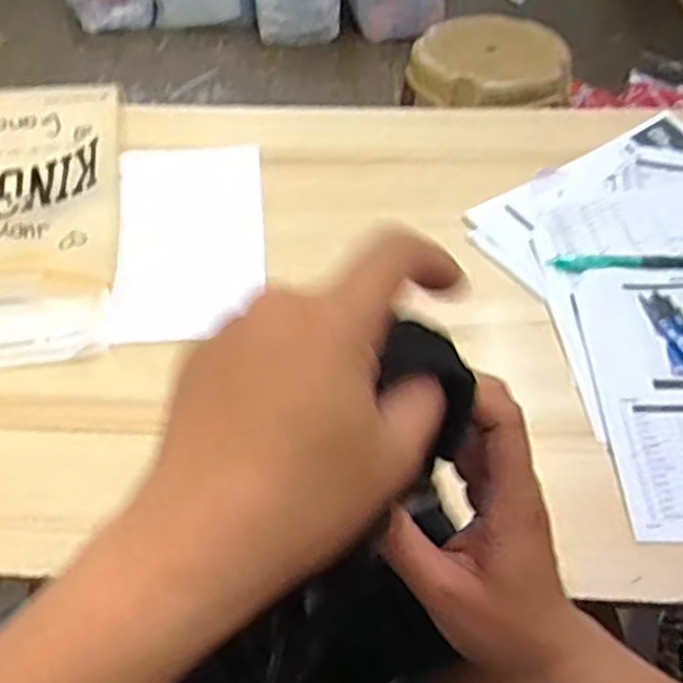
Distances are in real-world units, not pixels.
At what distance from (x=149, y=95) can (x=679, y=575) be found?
229.5 cm

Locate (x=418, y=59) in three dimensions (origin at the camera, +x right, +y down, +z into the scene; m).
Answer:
(0.154, -0.579, 1.677)

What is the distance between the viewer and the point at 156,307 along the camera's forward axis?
70.2 cm

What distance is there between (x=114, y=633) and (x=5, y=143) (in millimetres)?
790

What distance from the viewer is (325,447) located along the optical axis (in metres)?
0.21

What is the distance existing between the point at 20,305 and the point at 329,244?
31.1 cm

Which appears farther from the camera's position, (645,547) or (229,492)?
(645,547)

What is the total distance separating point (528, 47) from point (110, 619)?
167.5 cm

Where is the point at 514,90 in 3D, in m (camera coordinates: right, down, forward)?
(0.340, -0.496, 1.631)

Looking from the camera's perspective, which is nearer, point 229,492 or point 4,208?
point 229,492

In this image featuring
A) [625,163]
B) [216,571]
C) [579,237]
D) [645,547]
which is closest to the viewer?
[216,571]

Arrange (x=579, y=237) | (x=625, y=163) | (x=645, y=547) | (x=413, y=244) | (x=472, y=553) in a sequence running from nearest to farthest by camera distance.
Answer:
(x=413, y=244)
(x=472, y=553)
(x=645, y=547)
(x=579, y=237)
(x=625, y=163)

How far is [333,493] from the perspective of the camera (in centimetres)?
21.3

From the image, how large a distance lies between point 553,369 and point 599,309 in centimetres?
7.4

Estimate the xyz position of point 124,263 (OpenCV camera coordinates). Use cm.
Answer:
(-20.9, -7.4, 73.0)

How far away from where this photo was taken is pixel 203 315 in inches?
27.78

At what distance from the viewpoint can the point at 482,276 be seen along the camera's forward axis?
758 mm

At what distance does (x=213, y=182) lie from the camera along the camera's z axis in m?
0.83

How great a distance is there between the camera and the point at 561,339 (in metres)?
0.70

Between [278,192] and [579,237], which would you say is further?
[278,192]

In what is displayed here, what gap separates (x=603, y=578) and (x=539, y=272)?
30.5 cm

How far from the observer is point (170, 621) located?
7.94 inches

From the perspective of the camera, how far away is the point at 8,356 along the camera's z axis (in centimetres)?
67.2
